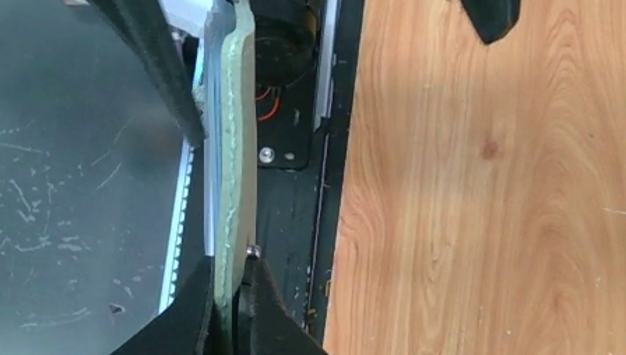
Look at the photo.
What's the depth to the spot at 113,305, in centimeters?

The spot at 113,305 sits about 52.1 cm away.

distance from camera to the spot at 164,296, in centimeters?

It's about 51.5 cm away.

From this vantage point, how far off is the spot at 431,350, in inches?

18.5 in.

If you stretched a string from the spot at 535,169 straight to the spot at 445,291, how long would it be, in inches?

Around 4.7 in.

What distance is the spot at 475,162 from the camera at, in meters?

0.498 m or so.

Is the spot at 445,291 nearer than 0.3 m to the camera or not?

nope

